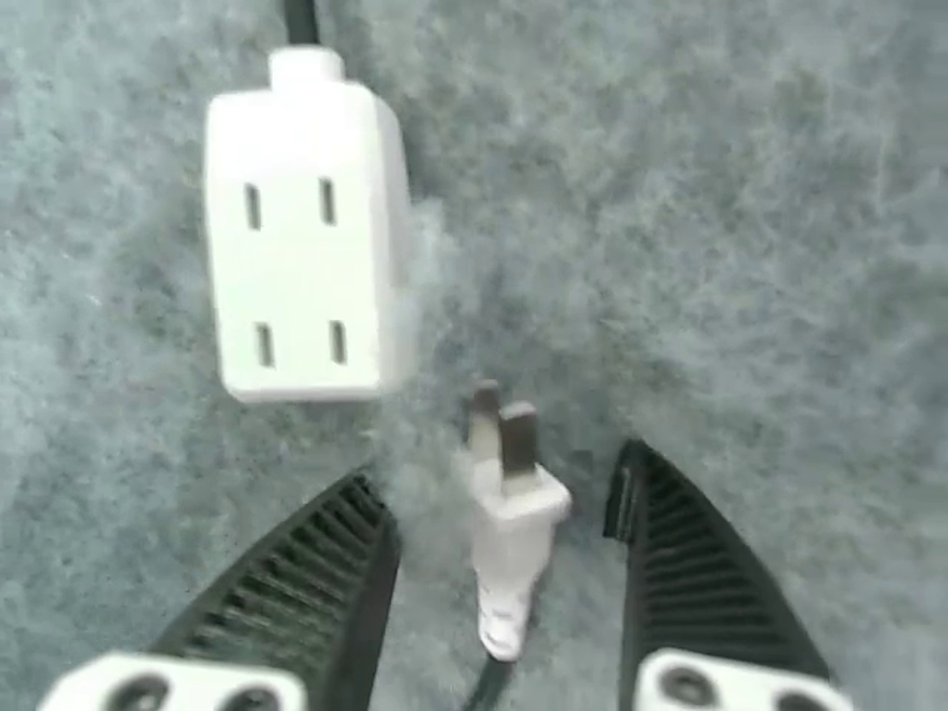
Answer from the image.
i wonder if the white outlet socket is wider than 0.05m
[A] No
[B] Yes
[A]
Let me know the length of the white outlet socket.
[A] 0.10m
[B] 0.06m
[B]
